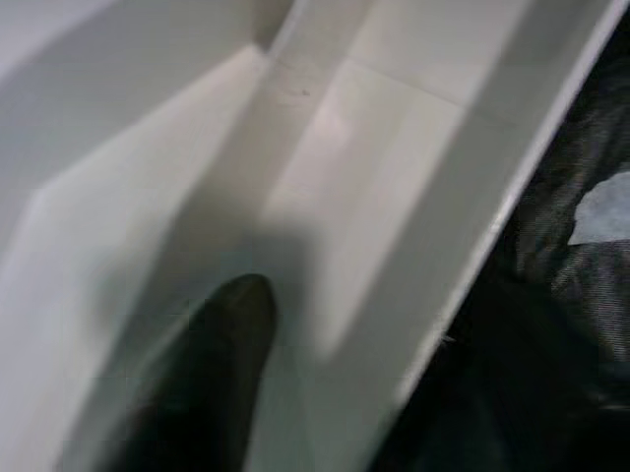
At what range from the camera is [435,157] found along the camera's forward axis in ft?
0.413

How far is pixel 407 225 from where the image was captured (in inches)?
4.79

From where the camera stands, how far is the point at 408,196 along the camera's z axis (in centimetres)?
12.5

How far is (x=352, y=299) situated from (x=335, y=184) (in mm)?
37

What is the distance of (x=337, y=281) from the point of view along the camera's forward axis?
122mm

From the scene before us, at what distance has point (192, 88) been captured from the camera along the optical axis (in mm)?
142

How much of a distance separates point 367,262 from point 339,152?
0.037 m

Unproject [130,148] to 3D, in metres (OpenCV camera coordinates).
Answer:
(-0.067, -0.032, 0.146)

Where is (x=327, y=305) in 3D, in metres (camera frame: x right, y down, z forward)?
(0.003, 0.020, 0.119)

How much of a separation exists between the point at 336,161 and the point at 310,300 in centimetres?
4.5

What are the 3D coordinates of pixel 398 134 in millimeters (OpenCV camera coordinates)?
(27, -34, 130)

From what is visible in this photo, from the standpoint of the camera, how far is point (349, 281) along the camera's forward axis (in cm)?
12.1

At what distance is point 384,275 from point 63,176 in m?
0.123

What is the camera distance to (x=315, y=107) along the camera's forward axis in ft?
0.447

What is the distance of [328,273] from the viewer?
0.123 m

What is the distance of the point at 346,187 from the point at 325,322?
0.141 ft

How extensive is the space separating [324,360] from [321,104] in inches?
3.26

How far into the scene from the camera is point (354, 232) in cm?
12.6
